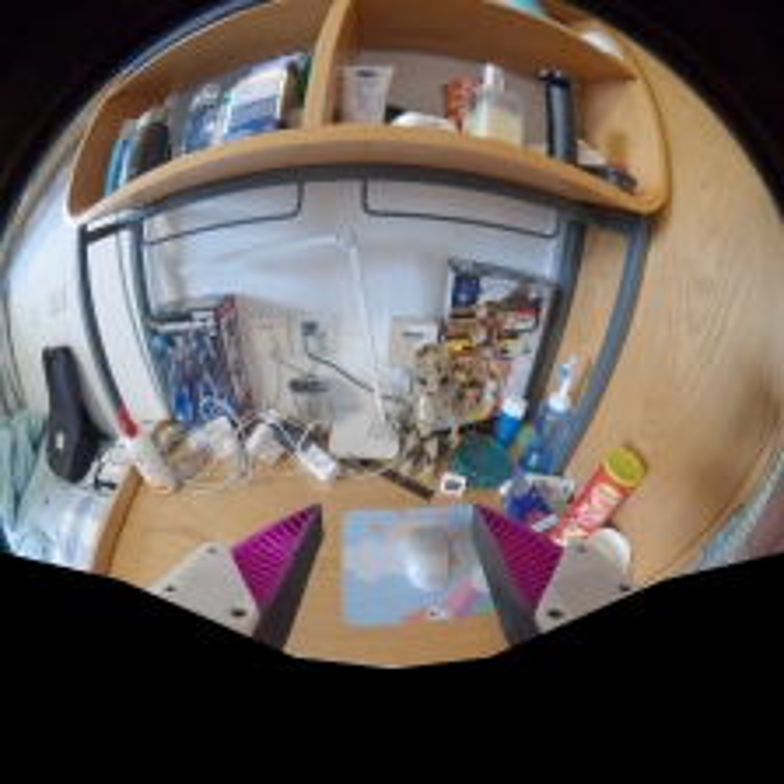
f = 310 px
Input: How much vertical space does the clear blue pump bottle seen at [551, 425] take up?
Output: 181 mm
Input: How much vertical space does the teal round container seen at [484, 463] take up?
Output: 36 mm
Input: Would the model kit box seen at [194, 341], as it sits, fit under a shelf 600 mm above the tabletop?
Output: Yes
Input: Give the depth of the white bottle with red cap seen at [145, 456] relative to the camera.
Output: 409 mm
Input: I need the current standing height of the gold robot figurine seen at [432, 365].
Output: 227 mm
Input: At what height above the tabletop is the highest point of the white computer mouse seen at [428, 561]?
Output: 43 mm
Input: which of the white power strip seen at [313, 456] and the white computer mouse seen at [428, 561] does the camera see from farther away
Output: The white power strip
